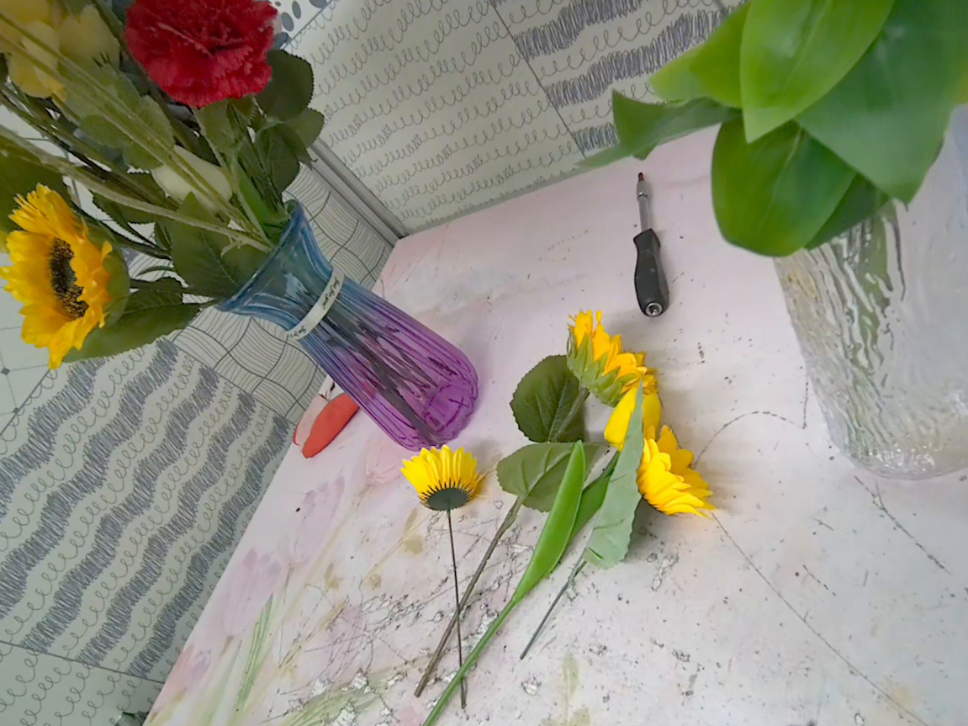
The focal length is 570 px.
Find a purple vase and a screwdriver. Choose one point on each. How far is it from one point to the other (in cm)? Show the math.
Purple vase: at (391, 362), depth ≈ 49.5 cm
Screwdriver: at (649, 271), depth ≈ 46.1 cm
Offset in the image plane ≈ 22.9 cm
Depth offset = 49.5 - 46.1 = 3.4 cm
Distance = √(offset in the image plane² + depth offset²) = √(22.9² + 3.4²) = 23.2 cm
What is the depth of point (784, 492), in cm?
33.0
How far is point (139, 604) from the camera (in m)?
0.699
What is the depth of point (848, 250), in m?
0.200
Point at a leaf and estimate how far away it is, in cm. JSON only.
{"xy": [823, 1], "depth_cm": 13.7}
